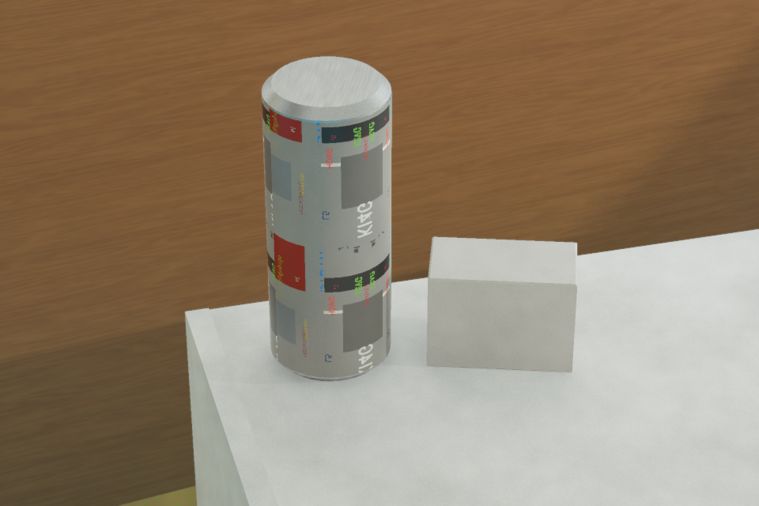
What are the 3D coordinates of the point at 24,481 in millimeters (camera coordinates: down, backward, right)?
(204, -1807, -319)

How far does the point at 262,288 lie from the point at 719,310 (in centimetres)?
92.3

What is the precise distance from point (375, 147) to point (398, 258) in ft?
3.391

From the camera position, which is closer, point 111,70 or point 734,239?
point 734,239

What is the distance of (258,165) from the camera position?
1738 millimetres

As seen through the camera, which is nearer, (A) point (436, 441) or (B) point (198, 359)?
(A) point (436, 441)

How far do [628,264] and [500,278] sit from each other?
11.6 centimetres

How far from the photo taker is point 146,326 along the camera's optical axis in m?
1.775

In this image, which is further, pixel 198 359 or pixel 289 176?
pixel 198 359

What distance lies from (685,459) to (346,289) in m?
0.156

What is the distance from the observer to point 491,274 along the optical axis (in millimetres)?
860

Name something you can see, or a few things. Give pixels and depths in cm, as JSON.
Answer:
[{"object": "block", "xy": [501, 304], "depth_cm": 86.1}]

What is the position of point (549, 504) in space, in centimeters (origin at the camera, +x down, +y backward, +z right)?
(10.0, -80.2, 6.7)

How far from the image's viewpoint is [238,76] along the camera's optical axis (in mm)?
1686

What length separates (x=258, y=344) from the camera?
0.896 meters

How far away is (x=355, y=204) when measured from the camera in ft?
2.701

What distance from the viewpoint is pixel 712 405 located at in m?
0.857

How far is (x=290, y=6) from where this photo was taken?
1672mm
